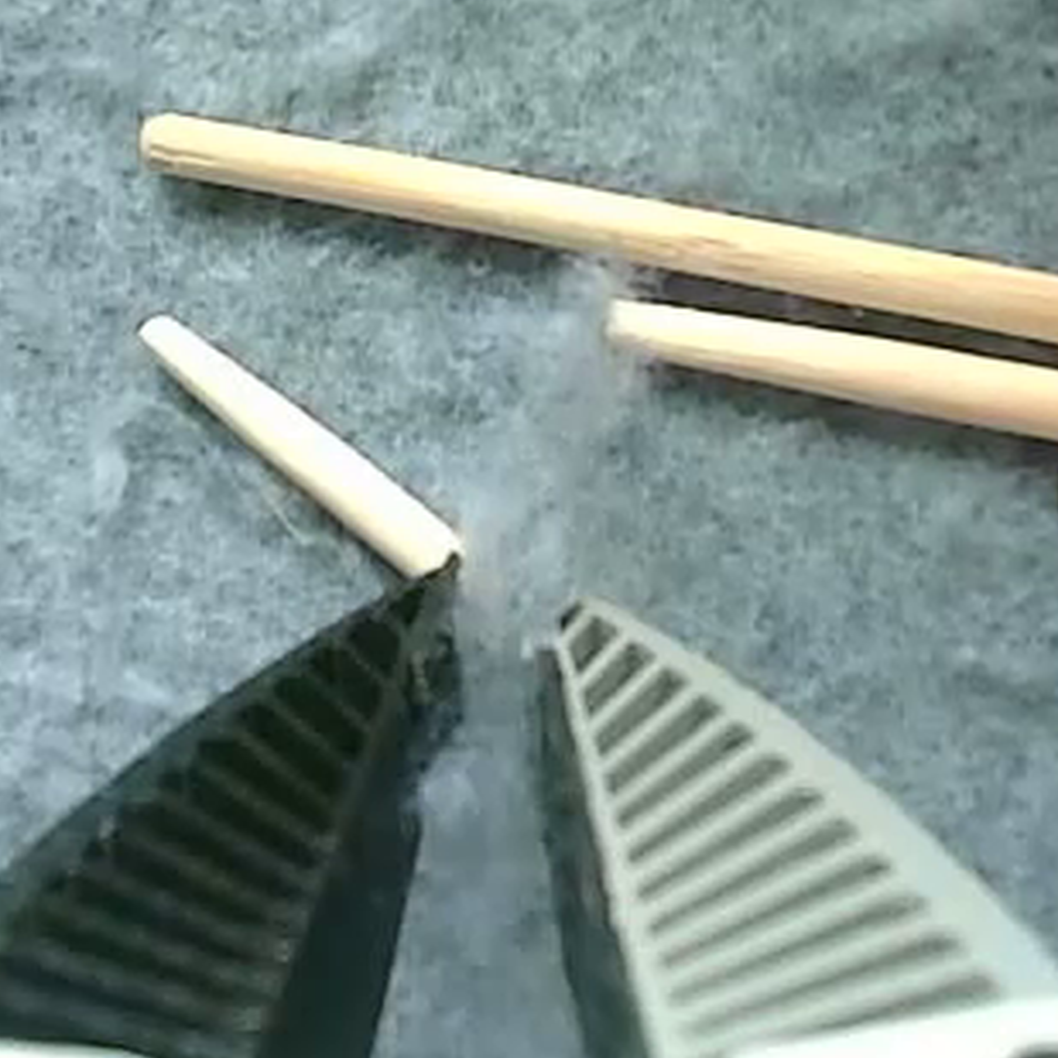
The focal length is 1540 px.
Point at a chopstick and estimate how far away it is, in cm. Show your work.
Location: (296, 439)
Edges: (146, 321), (445, 566)
Span in the image = √((445 - 146)² + (566 - 321)²) = 387 px
Real span ≈ 3.8 cm
Depth = focal length · real span / span in the image = 1540 · 3.8 / 387 = 15.1 cm
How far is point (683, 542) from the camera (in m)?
0.14
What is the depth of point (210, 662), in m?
0.15
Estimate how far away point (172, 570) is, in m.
0.15
